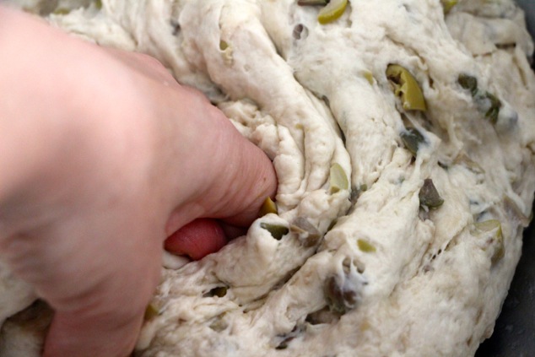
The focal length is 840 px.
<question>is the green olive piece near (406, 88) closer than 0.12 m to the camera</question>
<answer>no</answer>
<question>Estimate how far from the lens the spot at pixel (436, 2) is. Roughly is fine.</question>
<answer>0.28 m from the camera.</answer>
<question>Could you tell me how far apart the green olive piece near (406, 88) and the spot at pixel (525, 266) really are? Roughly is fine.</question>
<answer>Roughly 0.08 m.</answer>
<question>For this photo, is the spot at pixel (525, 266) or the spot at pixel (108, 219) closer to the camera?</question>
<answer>The spot at pixel (108, 219) is nearer the lens.</answer>
